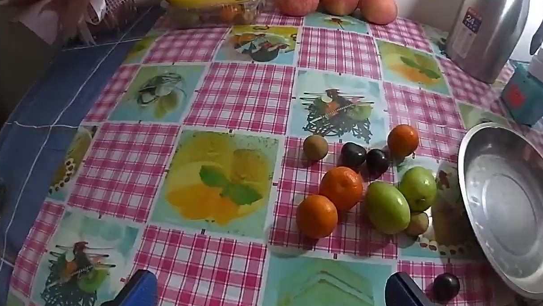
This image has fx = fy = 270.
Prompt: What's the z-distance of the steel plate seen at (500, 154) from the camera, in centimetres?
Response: I'd estimate 28.4cm.

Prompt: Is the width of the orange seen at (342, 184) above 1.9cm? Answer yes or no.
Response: Yes

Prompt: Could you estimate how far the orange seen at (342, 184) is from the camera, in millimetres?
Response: 236mm or so.

